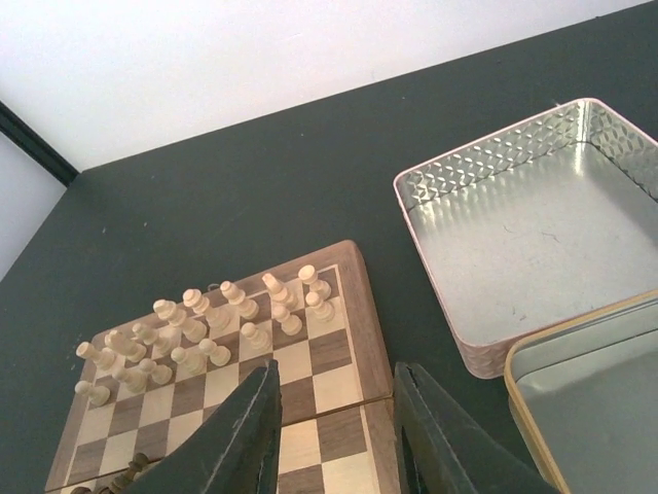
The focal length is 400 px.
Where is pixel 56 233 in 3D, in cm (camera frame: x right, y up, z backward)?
(-44.2, 2.5, -65.5)

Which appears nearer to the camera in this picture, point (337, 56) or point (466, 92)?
point (466, 92)

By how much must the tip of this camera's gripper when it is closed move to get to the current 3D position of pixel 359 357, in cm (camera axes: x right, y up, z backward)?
(2.1, -4.3, -18.7)

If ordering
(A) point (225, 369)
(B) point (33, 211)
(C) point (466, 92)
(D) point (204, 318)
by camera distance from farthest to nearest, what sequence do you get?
(B) point (33, 211)
(C) point (466, 92)
(D) point (204, 318)
(A) point (225, 369)

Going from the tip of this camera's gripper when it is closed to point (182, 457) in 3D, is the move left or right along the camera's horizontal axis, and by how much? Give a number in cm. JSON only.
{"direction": "left", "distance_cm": 2.3}

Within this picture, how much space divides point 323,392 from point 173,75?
558mm

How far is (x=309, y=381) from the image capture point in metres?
0.29

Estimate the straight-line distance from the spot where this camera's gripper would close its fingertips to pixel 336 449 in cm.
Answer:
18.0

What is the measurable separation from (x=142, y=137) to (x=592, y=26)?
2.290 feet

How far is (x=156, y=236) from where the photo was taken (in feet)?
1.73

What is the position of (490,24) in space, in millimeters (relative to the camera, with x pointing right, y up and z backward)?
(211, 284, -506)

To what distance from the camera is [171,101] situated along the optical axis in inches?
26.07

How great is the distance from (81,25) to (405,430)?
0.71 meters

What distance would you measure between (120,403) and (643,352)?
1.264 feet

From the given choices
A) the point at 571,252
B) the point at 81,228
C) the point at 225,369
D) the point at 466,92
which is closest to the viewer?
the point at 571,252

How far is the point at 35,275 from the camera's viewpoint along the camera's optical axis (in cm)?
59.5

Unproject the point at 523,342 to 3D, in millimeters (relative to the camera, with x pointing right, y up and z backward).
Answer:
(107, -51, -216)

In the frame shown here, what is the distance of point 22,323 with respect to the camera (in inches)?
20.70

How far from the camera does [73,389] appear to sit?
41.1cm

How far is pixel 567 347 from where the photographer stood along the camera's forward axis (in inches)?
9.23

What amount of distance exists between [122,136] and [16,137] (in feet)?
0.64

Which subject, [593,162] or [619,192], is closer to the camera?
[619,192]

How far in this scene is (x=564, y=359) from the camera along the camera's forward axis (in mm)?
247

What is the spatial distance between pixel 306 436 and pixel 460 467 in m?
0.23

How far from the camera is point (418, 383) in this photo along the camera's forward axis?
0.08 m

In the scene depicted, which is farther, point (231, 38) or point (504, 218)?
point (231, 38)

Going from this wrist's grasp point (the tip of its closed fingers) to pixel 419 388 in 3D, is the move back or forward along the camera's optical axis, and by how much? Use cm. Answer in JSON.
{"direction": "back", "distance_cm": 1.9}
